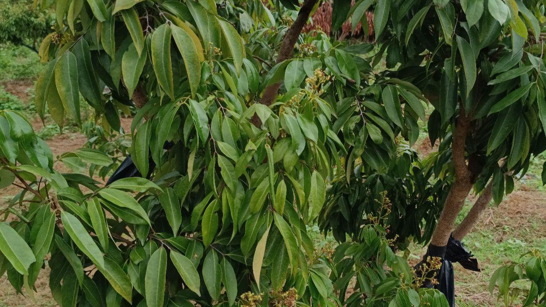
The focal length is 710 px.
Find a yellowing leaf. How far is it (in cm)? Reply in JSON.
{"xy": [259, 255], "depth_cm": 125.9}
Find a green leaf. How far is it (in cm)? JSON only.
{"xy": [162, 58], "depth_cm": 128.0}
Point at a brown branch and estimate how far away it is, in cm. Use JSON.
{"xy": [457, 186], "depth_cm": 192.2}
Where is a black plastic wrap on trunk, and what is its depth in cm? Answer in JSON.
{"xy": [447, 281], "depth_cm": 208.4}
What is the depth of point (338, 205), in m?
2.044
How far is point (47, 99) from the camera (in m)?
1.365
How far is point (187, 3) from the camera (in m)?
1.339
